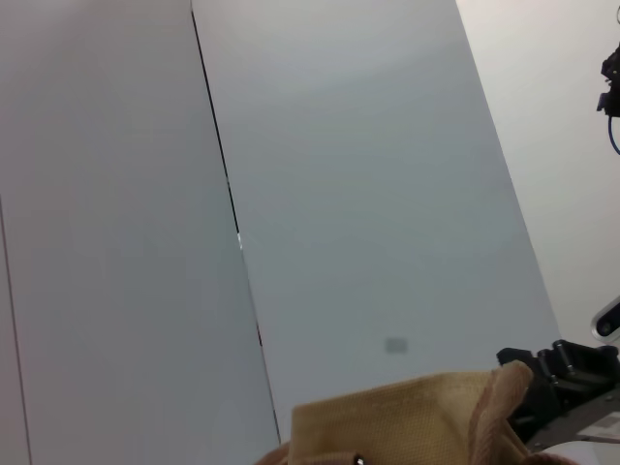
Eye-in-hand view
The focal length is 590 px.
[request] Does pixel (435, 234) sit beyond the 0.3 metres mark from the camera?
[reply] Yep
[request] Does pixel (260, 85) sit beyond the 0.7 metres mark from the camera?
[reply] Yep
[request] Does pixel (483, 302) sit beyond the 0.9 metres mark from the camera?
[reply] Nope
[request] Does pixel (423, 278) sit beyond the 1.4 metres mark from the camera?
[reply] Nope
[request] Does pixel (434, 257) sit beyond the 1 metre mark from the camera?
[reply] Nope
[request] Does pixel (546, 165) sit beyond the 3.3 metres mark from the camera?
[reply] Nope
